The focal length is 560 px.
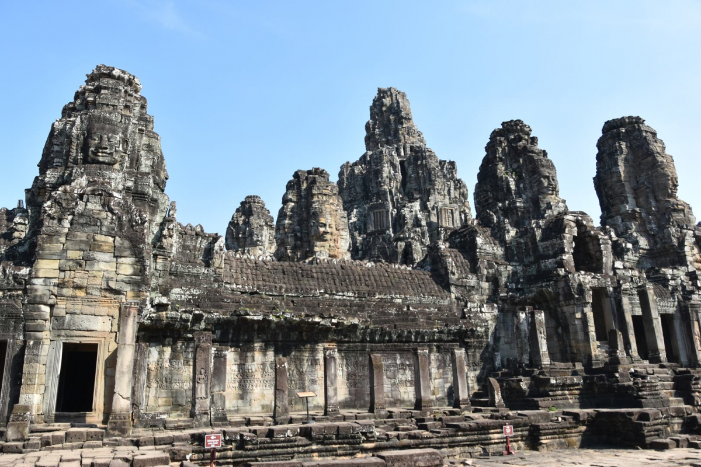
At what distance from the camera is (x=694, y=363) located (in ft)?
68.0

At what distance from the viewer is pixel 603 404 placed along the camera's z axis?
53.1ft

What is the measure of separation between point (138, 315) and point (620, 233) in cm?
2582

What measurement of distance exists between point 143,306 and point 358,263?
320 inches

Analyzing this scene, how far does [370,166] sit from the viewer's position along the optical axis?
61062 mm

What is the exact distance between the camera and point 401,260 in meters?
26.2

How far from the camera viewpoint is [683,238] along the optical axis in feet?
80.6

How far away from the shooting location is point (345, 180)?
6331 centimetres

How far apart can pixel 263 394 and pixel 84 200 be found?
251 inches

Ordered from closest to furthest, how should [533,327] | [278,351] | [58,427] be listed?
[58,427] → [278,351] → [533,327]

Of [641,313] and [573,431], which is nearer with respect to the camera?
[573,431]

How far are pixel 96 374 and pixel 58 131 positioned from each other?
25.4 ft

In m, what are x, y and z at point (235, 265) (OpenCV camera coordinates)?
(-3.26, 0.90, 15.87)

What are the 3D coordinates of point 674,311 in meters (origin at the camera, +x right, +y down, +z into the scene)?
(12.34, 2.97, 21.30)

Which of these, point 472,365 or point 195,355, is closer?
point 195,355

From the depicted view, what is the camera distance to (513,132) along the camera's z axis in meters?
29.4

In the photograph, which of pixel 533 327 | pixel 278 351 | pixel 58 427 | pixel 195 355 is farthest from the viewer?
pixel 533 327

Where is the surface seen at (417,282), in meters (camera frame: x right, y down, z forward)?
(2.23, 1.61, 18.45)

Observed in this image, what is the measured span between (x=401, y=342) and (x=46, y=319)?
930 cm

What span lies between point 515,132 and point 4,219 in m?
23.3

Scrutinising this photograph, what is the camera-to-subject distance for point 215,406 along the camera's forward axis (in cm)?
1231

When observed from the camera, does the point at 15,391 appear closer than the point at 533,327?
Yes

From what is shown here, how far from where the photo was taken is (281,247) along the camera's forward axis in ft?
98.5
